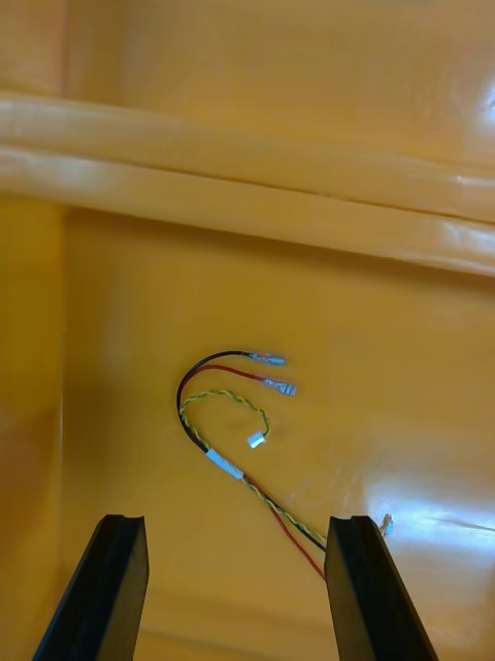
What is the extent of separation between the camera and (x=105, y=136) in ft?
0.41

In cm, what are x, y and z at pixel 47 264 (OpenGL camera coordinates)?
(-8.9, 3.0, -18.8)

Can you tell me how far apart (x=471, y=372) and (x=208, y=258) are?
0.461ft

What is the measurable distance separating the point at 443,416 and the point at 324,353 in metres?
0.07

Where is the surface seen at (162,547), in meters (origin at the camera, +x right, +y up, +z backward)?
(-0.047, -0.134, -0.249)

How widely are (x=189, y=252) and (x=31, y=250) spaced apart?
6.9 cm

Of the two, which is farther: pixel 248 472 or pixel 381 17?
pixel 248 472

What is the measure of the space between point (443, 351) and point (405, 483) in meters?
0.08

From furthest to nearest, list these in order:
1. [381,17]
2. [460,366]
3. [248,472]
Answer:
[248,472], [460,366], [381,17]

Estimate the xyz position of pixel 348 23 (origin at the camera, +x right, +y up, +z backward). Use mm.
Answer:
(44, 124, -163)

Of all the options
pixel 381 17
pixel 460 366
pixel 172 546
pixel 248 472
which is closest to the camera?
pixel 381 17

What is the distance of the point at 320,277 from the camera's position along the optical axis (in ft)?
0.63

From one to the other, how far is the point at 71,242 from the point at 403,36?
17.0cm

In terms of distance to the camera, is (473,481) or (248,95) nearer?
(248,95)

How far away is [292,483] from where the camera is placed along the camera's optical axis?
0.23 meters

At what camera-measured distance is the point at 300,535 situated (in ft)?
0.77

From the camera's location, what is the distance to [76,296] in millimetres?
206

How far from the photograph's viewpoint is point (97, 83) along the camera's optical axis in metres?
0.18

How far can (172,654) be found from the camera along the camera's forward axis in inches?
10.79

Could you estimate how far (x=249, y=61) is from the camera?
17.0 cm

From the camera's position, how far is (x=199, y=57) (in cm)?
17.1

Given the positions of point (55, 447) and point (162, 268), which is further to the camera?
point (55, 447)
